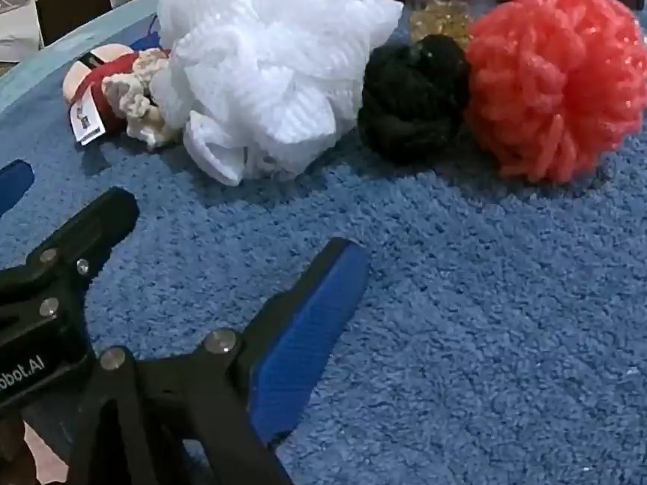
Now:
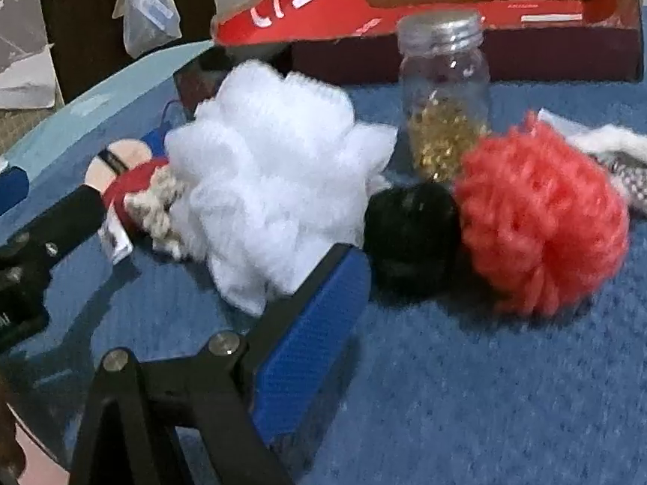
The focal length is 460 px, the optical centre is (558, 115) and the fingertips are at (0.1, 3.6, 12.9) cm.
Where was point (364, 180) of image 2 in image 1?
[369, 36]
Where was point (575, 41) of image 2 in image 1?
out of view
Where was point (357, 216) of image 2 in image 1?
[357, 70]
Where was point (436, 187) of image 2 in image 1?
[446, 41]
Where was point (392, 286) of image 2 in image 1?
[388, 150]
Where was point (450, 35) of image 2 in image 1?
out of view
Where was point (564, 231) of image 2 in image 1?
[591, 62]
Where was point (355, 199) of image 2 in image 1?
[357, 52]
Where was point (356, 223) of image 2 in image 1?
[355, 78]
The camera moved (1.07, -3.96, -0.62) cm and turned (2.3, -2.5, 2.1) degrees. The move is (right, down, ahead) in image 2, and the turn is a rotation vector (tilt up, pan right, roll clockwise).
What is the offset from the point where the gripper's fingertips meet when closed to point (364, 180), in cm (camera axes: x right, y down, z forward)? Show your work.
Same point in image 1: (369, 36)
Lens distortion: too large to triangulate
Depth by eye ≈ 14.4 cm
Right of the camera ≈ -6.5 cm
Down from the camera ≈ 2.2 cm
From the fingertips = (right, down, depth) − fingertips = (-6.5, 2.2, 14.4) − (0.1, 3.6, 12.9) = (-6.6, -1.4, 1.5) cm
If I closed now, would that point be between the fingertips? no
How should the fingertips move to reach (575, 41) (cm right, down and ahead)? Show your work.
Same point in image 1: out of view, so can't triangulate
Depth by eye ≈ 30.2 cm
Right of the camera = (x − centre x) × depth / focal length = (575 − 558) × 30.2 / 460 = 1.1 cm
Down from the camera = (y − centre y) × depth / focal length = (41 − 115) × 30.2 / 460 = -4.9 cm
From the fingertips = (right, down, depth) − fingertips = (1.1, -4.9, 30.2) − (0.1, 3.6, 12.9) = (1.0, -8.5, 17.3) cm
If I closed now, would that point be between the fingertips? no
